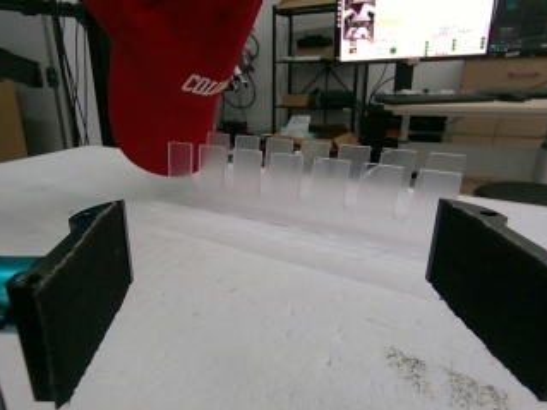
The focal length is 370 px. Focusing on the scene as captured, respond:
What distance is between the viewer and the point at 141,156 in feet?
1.239

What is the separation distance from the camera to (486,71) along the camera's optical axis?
7.235 feet

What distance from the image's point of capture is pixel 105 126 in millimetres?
1442

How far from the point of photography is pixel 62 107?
198.1 cm

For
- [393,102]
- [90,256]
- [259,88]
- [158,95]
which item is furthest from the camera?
[259,88]

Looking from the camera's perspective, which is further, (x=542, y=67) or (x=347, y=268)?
(x=542, y=67)

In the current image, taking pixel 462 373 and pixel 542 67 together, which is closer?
pixel 462 373

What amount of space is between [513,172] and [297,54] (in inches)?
80.42

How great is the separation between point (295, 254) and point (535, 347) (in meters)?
0.216

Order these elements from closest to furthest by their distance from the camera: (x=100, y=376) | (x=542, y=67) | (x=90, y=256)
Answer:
(x=90, y=256) < (x=100, y=376) < (x=542, y=67)

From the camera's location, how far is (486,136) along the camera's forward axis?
2.161 metres

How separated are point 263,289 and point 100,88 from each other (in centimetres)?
147.3

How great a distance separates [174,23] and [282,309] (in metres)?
0.242

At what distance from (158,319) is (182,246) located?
0.308 feet

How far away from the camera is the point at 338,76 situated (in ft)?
10.669

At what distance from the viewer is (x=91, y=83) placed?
136.4 centimetres

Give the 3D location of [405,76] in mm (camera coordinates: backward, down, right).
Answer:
(-1761, -589, 598)

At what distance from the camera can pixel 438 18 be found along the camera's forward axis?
1545mm

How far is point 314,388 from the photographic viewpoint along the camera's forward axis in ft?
0.552

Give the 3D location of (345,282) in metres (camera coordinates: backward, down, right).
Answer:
(-0.252, 0.051, 0.047)

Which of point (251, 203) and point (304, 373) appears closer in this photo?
point (304, 373)

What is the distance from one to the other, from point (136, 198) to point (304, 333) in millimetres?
275

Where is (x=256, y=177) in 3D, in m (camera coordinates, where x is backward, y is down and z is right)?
(-0.331, -0.024, -0.016)
